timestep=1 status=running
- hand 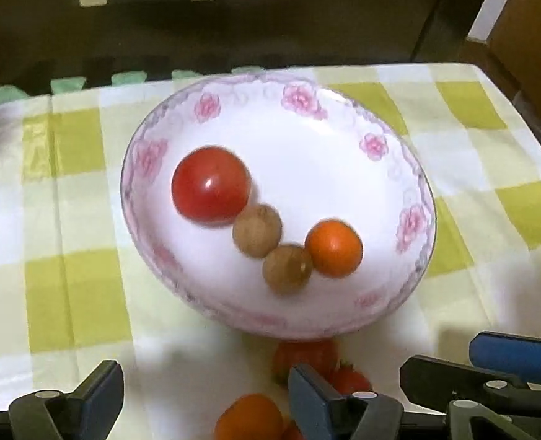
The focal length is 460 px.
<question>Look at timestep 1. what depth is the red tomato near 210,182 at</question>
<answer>236 millimetres</answer>
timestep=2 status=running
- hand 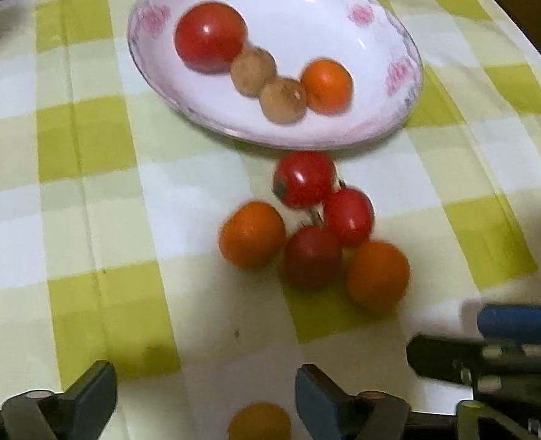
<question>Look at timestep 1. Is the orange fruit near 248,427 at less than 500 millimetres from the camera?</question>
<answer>yes</answer>
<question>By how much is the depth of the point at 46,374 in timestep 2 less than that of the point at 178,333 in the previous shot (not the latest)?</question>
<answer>52 millimetres</answer>
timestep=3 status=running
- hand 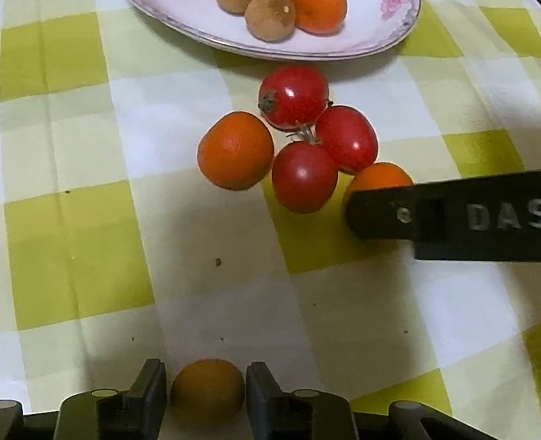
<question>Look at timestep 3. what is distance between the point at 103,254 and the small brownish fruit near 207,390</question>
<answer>70 millimetres</answer>
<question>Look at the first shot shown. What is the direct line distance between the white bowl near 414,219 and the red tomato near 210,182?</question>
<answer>124 millimetres</answer>
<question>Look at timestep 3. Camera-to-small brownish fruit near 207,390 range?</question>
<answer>141 millimetres</answer>
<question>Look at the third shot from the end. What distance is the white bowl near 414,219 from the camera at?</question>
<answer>270 millimetres</answer>
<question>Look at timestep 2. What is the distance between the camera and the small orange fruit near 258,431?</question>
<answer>185 millimetres</answer>
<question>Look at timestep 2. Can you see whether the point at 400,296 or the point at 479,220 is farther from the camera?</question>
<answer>the point at 479,220</answer>
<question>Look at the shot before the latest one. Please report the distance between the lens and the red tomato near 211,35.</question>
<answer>248 millimetres</answer>
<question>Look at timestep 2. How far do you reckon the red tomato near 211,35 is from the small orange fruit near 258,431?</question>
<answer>208 millimetres</answer>
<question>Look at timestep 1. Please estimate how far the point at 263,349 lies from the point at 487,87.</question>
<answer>330 millimetres</answer>
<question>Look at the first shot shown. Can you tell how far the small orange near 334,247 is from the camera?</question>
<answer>239 millimetres</answer>
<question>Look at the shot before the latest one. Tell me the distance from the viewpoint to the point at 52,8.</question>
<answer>293 millimetres</answer>
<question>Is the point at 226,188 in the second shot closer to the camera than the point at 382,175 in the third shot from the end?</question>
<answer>yes</answer>
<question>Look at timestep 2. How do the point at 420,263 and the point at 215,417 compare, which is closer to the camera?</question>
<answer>the point at 215,417</answer>
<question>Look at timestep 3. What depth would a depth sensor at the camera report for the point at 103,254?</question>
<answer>173 millimetres</answer>
